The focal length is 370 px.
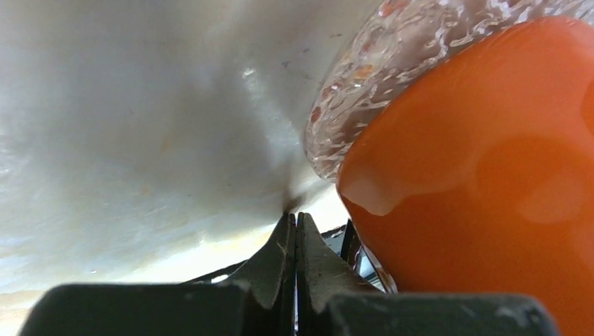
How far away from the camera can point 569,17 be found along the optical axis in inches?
3.57

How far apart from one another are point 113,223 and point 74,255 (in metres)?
0.015

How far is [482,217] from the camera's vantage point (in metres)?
0.074

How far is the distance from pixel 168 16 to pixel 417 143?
60 mm

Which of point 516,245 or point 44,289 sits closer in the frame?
point 516,245

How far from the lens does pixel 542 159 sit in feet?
0.241

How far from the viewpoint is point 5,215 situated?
0.065 m

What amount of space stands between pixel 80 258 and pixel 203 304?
79 millimetres

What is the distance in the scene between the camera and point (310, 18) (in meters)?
0.062

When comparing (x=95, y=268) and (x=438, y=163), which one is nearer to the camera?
(x=438, y=163)

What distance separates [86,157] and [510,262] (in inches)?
3.20

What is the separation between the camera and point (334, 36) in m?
0.069

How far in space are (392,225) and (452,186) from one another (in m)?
0.017

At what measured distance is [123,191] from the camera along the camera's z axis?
7.8 cm

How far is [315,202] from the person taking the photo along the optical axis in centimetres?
15.6

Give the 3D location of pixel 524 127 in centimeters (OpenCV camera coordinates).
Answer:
(4.8, -0.8, 7.6)

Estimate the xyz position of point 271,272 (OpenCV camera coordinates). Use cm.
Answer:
(-0.6, 2.4, 8.3)

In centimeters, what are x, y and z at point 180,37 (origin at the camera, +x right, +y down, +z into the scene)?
(-1.7, -1.9, 5.2)

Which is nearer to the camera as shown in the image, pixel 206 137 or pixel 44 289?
pixel 206 137

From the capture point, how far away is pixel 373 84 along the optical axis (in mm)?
83

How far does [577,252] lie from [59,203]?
0.323ft
